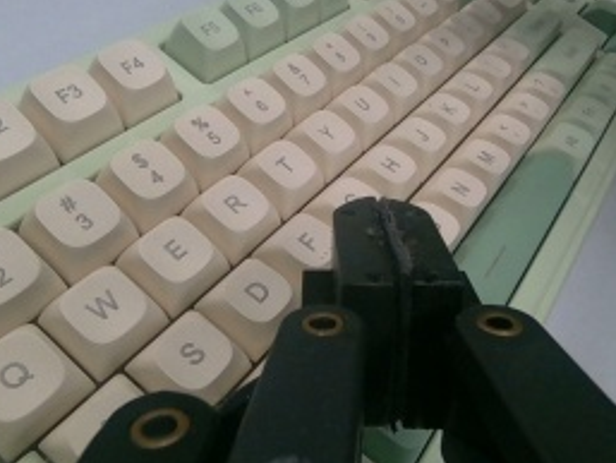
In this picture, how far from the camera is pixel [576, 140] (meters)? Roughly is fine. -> Depth: 0.17 m.
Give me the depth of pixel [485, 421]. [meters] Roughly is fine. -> I'd say 0.06 m.
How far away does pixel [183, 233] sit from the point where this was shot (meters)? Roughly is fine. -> Roughly 0.11 m.
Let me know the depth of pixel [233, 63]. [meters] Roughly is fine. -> The camera is 0.15 m from pixel [233, 63].
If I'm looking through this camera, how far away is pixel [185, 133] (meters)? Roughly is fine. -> The camera is 0.13 m from pixel [185, 133].
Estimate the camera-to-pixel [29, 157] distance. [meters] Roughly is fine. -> It's 0.11 m away.
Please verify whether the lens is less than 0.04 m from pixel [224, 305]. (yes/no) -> no
